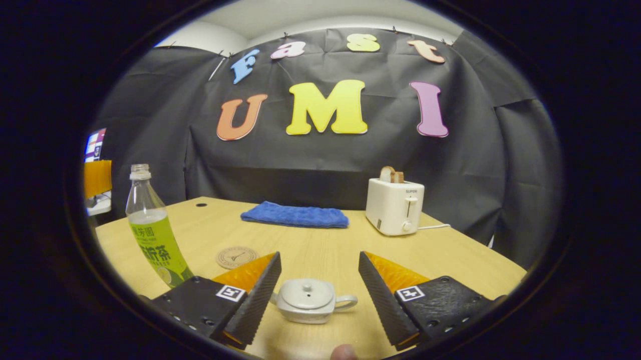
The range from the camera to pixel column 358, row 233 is 0.471 m.
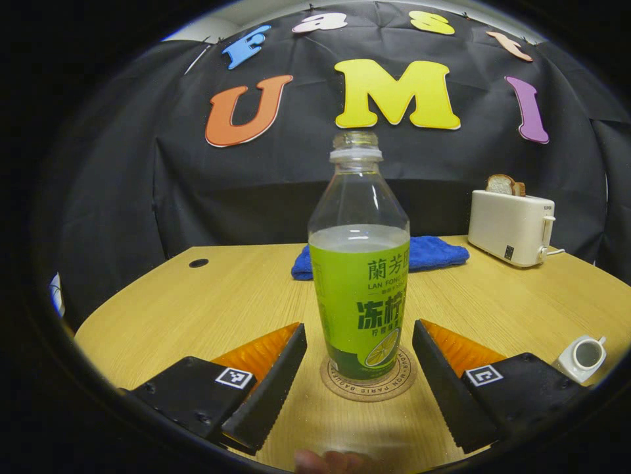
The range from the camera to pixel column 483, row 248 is 0.359 m.
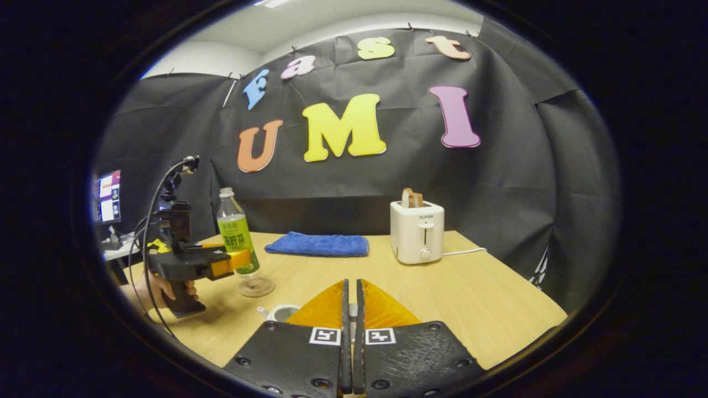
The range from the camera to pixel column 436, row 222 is 0.431 m.
